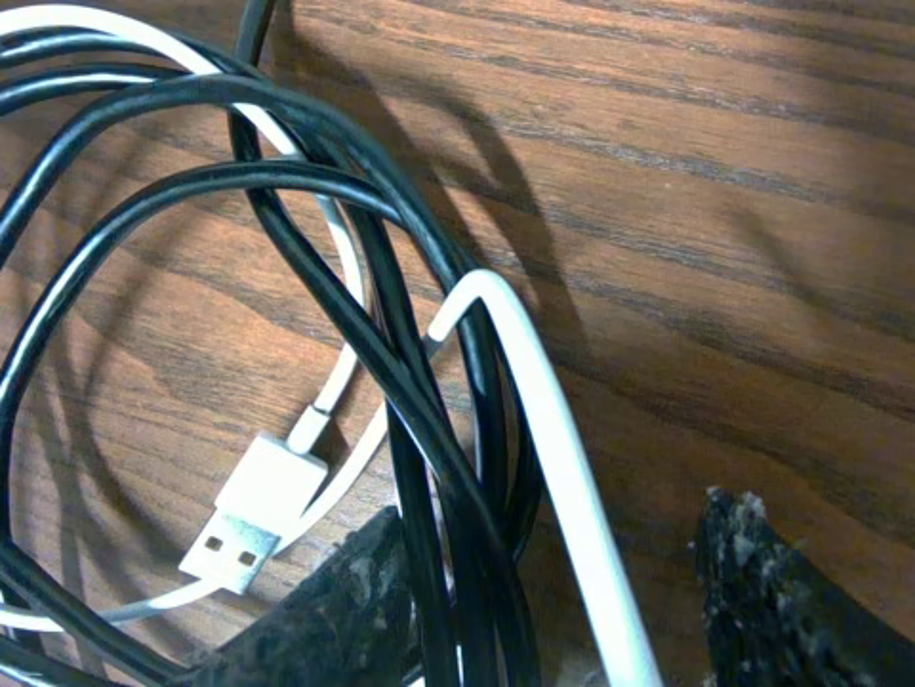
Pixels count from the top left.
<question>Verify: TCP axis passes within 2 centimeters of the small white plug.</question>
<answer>nope</answer>
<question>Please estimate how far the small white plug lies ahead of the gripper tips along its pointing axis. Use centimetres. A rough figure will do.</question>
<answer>2</answer>
